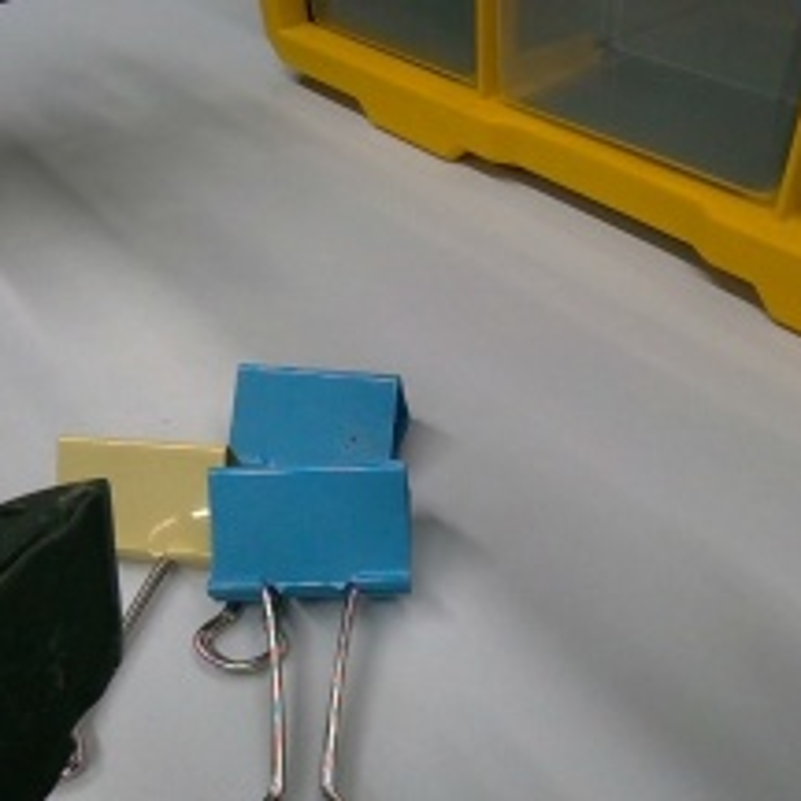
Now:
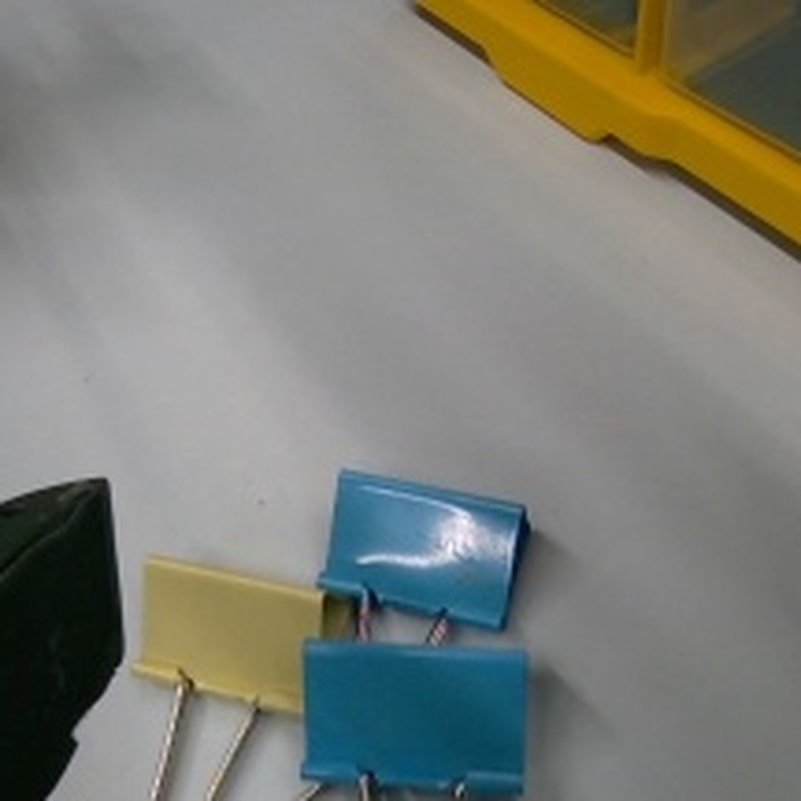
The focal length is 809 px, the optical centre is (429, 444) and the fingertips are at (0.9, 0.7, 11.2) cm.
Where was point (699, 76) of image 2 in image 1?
[530, 96]
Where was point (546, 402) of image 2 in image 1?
[420, 330]
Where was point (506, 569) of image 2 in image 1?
[389, 426]
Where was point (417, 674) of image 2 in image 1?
[312, 488]
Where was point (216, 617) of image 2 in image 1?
[127, 481]
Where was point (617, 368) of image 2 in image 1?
[479, 305]
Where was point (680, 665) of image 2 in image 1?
[544, 502]
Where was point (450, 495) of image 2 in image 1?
[335, 373]
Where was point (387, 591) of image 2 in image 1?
[285, 457]
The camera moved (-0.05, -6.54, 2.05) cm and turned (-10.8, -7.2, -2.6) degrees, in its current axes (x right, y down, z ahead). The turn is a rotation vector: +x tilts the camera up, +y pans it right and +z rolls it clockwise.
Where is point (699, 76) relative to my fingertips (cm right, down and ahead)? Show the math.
Match in image 1: (530, 96)
Lens distortion: small
Without the rotation = (530, 96) rotated by (10.8, 7.2, 2.6) degrees = (675, -108)
Disparity in y = -108 - 76 = -184 px
Pixels from centre = -108 - 444 = -552 px
Depth = (focal length * move down - pixels from centre * move ahead) / disparity = (809 * (-6.54) - (-552) * 2.05) / (-184) = (-5290.86 - (-1131.6)) / (-184) = -4159.26 / (-184) = 22.6 cm
Right of the camera = (x - centre x) * depth / focal length = (699 - 429) * 22.6 / 809 = 7.5 cm
Down from the camera = (y - centre y) * depth / focal length = (76 - 444) * 22.6 / 809 = -10.3 cm
Offset = (right, down, depth) - fingertips = (7.5, -10.3, 22.6) - (0.9, 0.7, 11.2) = (6.6, -11.0, 11.4) cm
Would closing now pinch that exact spot? no
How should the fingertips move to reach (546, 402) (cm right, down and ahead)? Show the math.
Match in image 1: (420, 330)
Lens distortion: small
Without the rotation = (420, 330) rotated by (10.8, 7.2, 2.6) degrees = (533, 169)
Disparity in y = 169 - 402 = -233 px
Pixels from centre = 169 - 444 = -275 px
Depth = (focal length * move down - pixels from centre * move ahead) / disparity = (809 * (-6.54) - (-275) * 2.05) / (-233) = (-5290.86 - (-563.75)) / (-233) = -4727.11 / (-233) = 20.3 cm
Right of the camera = (x - centre x) * depth / focal length = (546 - 429) * 20.3 / 809 = 2.9 cm
Down from the camera = (y - centre y) * depth / focal length = (402 - 444) * 20.3 / 809 = -1.1 cm
Offset = (right, down, depth) - fingertips = (2.9, -1.1, 20.3) - (0.9, 0.7, 11.2) = (2.0, -1.8, 9.1) cm
Would closing now pinch that exact spot? no
